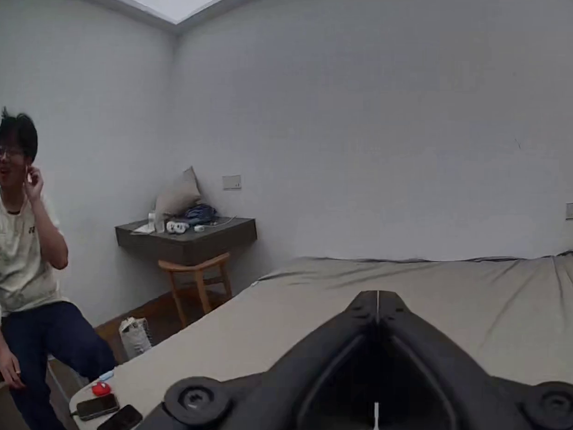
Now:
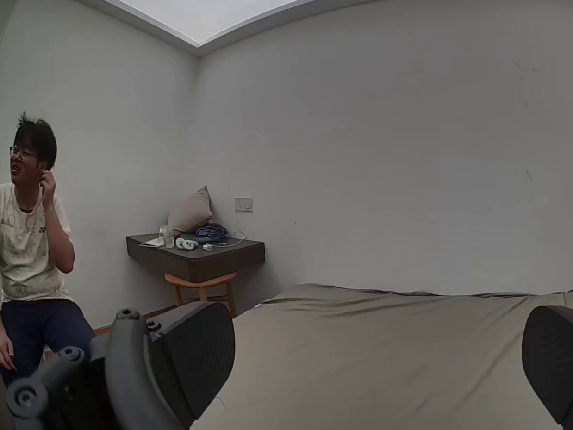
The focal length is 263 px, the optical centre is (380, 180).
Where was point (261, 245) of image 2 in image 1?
[252, 222]
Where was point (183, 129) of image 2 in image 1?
[165, 111]
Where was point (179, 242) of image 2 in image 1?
[170, 226]
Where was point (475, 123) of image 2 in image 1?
[462, 91]
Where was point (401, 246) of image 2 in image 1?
[392, 214]
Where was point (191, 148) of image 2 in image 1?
[174, 129]
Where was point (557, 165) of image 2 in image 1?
[544, 132]
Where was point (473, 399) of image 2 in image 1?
[477, 360]
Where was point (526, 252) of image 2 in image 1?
[516, 217]
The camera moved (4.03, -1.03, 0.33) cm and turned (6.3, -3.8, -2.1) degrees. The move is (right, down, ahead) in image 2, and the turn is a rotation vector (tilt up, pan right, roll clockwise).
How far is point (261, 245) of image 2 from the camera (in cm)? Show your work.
In image 1: (252, 222)
Lens distortion: too large to triangulate
Depth ≈ 163.1 cm
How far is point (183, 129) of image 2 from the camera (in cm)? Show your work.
In image 1: (165, 111)
Lens distortion: too large to triangulate
Depth ≈ 188.4 cm
